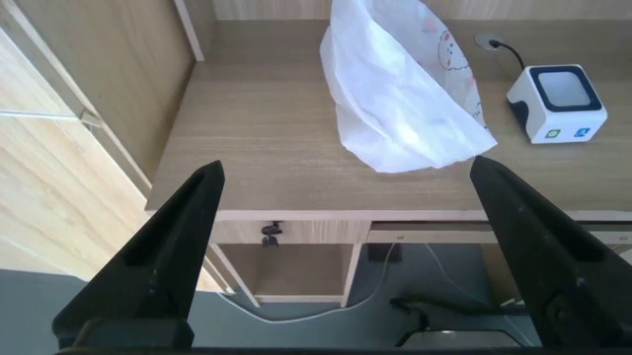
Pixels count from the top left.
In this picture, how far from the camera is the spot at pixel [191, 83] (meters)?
around 0.575 m
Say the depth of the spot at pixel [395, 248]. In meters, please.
around 1.140 m
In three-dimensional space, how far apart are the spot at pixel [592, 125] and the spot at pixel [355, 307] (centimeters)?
around 78.5 cm
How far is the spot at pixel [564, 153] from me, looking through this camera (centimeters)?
around 49.2 cm
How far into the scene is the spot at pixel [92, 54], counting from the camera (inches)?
around 15.1 in
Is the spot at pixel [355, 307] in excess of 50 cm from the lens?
yes
